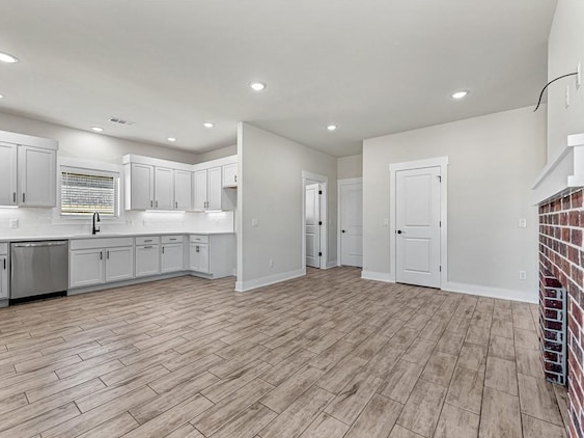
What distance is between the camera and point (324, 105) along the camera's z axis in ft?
12.5

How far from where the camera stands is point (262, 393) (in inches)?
71.4

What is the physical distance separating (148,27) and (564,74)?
306cm

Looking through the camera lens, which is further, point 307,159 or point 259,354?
point 307,159

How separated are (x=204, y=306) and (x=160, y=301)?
2.46ft

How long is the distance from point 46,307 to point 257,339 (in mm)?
3094

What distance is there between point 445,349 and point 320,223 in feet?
14.2

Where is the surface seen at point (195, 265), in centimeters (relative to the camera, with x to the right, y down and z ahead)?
(-196, 93, 550)

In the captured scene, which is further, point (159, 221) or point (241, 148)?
point (159, 221)

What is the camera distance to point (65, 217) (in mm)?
4565

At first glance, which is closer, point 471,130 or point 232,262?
point 471,130

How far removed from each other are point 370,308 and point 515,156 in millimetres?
3003

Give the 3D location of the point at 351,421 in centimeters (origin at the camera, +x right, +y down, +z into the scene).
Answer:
(34, 116, 158)

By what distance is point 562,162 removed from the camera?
1.31 metres

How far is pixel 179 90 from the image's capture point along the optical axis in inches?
131

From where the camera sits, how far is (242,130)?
444 cm

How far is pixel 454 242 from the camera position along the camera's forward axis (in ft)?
14.5

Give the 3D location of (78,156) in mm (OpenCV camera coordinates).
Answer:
(-3766, -1106, 4725)

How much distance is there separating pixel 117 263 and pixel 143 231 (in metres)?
1.05

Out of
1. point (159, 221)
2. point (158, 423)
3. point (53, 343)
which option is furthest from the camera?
point (159, 221)

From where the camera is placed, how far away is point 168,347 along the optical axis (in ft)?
8.10

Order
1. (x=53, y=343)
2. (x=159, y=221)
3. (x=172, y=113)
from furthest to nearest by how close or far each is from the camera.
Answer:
(x=159, y=221)
(x=172, y=113)
(x=53, y=343)

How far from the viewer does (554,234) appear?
5.63 feet
